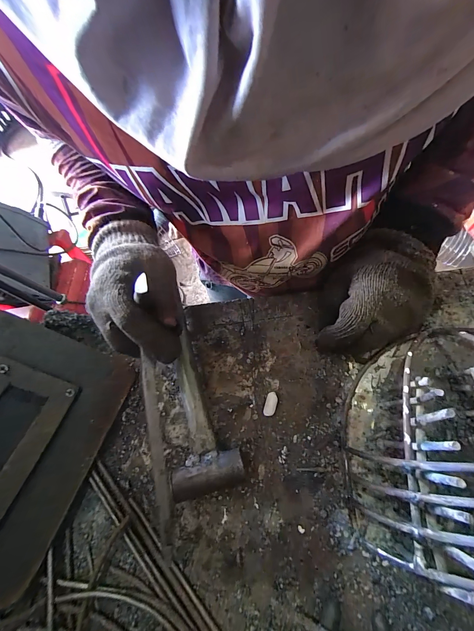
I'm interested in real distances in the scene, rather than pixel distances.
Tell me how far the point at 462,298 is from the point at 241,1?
341mm

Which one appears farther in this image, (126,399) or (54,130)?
(126,399)

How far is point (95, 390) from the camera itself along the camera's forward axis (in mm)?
295

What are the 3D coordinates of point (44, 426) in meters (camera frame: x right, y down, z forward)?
(-0.185, 0.107, 0.262)

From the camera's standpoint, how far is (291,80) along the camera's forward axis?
153 millimetres

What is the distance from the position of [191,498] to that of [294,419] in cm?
12.7

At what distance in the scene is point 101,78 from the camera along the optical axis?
150 millimetres

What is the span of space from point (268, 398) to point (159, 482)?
128 millimetres

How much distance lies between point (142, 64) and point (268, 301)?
24.7 cm

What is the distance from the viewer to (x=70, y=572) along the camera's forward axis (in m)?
0.25

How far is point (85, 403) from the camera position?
0.29 m

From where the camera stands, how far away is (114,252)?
250 mm

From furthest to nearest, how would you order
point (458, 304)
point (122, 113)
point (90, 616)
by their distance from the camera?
point (458, 304) > point (90, 616) > point (122, 113)

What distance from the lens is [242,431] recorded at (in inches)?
11.36

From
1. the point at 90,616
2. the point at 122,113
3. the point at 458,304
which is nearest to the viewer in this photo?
the point at 122,113

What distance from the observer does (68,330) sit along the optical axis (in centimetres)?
32.9

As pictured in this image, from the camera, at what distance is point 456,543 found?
6.54 inches

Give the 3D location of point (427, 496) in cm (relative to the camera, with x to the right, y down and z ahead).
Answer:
(12.8, 12.2, 18.3)

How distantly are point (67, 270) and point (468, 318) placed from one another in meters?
1.41

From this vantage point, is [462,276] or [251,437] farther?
[462,276]

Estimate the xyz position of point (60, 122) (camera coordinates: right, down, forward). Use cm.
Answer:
(-14.3, -15.6, 22.1)

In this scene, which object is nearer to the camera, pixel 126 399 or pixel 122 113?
pixel 122 113

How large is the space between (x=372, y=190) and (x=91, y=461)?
36.7 centimetres
